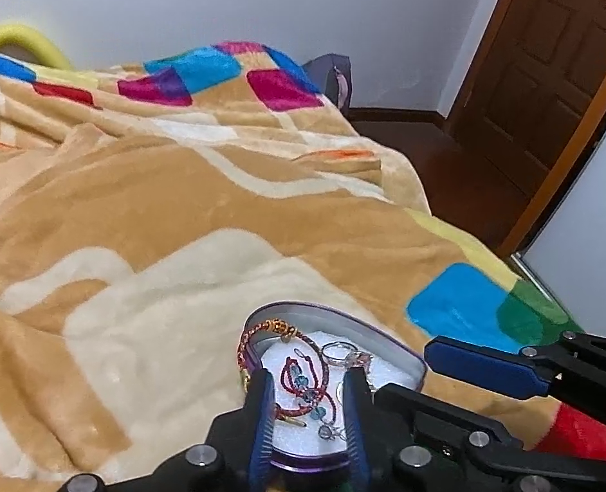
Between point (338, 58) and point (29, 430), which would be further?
point (338, 58)

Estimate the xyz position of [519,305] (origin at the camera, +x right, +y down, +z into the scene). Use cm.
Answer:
(18.8, 4.8, 30.5)

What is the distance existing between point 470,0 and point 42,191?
6.968ft

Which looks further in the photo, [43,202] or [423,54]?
[423,54]

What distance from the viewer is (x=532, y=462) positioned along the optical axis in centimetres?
8.8

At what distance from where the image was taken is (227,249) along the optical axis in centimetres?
27.4

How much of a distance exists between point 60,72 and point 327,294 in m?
0.627

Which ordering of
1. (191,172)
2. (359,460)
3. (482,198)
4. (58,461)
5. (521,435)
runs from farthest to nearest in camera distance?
(482,198)
(191,172)
(521,435)
(58,461)
(359,460)

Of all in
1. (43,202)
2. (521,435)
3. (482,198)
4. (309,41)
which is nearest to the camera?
(521,435)

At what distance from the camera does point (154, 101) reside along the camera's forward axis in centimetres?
58.8

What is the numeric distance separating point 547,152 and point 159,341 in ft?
6.266

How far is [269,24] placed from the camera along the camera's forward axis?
1329 mm

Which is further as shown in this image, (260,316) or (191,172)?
(191,172)

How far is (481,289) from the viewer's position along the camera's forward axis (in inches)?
12.06

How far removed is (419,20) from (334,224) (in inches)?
68.84

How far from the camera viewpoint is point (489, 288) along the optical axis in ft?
1.016

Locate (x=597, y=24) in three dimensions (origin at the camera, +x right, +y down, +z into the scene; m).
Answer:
(1.266, -1.012, 1.162)

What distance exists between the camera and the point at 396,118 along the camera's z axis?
2.053 m

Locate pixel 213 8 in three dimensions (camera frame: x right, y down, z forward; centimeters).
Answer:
(-31.1, -83.5, 117.6)

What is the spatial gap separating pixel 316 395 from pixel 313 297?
8.3 centimetres

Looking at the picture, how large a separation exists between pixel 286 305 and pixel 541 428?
0.603 feet

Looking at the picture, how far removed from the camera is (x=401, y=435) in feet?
0.278

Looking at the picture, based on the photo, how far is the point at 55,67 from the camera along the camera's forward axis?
3.281ft
